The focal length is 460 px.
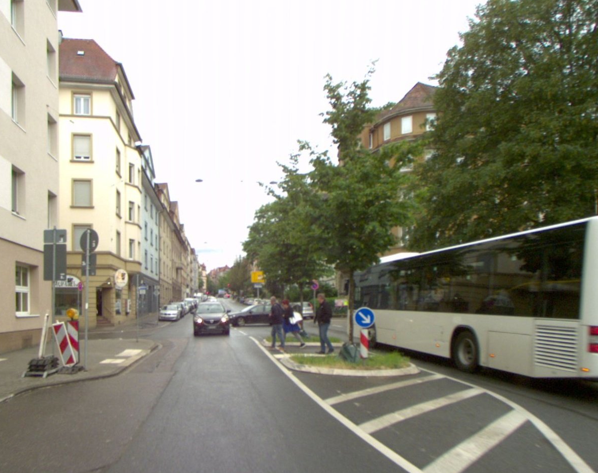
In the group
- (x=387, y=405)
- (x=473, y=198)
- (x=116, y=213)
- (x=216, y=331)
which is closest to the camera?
(x=387, y=405)

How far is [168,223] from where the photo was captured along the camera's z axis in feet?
220

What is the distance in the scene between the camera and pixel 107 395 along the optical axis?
799 cm

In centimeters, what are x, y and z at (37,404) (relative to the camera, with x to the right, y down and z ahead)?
(-478, 301, 727)

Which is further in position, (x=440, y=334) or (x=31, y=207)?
(x=31, y=207)

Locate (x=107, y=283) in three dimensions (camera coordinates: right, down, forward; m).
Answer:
(-13.39, 3.11, 29.78)

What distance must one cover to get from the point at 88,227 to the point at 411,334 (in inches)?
961

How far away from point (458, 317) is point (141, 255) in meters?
32.4

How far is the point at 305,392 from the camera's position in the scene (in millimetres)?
8351

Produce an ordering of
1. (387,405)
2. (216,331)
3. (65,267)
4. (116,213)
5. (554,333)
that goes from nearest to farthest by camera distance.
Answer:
(387,405) → (554,333) → (216,331) → (65,267) → (116,213)

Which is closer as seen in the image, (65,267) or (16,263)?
(16,263)

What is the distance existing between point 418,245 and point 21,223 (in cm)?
1973

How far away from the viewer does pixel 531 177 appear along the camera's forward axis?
2270 cm

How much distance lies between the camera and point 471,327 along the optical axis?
10.8m

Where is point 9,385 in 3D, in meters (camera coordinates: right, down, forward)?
(-6.27, 3.13, 8.56)

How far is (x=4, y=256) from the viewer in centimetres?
1390

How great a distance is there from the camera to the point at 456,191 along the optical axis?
24299 millimetres

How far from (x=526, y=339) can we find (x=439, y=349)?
304 cm

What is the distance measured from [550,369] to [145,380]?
7735 millimetres

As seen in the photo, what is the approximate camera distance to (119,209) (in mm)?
33961

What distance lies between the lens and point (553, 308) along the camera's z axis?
846 centimetres

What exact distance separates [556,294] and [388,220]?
3421 mm

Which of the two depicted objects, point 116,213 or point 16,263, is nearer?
point 16,263
